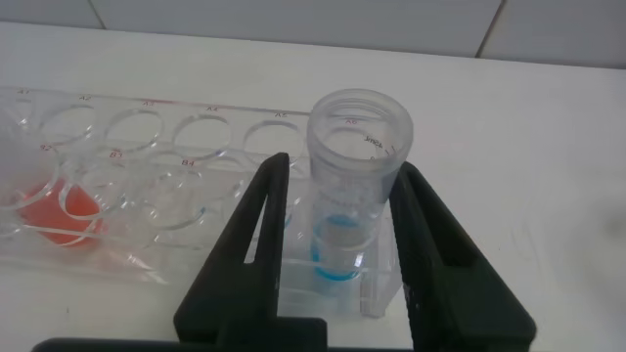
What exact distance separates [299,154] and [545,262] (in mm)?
175

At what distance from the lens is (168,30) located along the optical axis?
13.21 inches

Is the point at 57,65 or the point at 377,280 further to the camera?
the point at 57,65

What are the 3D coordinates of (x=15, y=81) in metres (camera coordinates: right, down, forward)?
(-0.281, -0.093, 0.299)

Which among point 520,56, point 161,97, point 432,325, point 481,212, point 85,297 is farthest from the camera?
point 520,56

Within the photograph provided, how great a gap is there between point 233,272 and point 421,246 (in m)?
0.049

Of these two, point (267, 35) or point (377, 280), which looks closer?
point (377, 280)

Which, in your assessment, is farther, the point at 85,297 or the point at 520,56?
the point at 520,56

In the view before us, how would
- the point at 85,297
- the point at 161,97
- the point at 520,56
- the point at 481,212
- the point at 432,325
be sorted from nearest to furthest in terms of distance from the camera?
1. the point at 432,325
2. the point at 85,297
3. the point at 481,212
4. the point at 161,97
5. the point at 520,56

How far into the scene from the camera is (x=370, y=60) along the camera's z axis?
315 mm

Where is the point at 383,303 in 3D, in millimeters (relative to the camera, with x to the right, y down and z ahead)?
(41, 70, 178)

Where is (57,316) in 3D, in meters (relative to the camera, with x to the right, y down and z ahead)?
(-0.141, 0.076, 0.175)

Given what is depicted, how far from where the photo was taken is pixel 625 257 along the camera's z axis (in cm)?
19.5

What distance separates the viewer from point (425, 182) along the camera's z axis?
0.102 m

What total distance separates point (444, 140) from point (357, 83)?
0.095 metres

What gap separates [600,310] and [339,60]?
27.2 cm

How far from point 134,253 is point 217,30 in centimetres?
24.3

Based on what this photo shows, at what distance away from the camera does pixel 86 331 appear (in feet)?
0.559

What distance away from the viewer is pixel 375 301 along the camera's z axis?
0.179 meters

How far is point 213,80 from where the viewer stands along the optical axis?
29.8 cm

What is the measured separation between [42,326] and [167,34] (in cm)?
28.9

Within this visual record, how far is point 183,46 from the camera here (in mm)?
330

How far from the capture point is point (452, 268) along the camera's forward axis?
7.7 cm
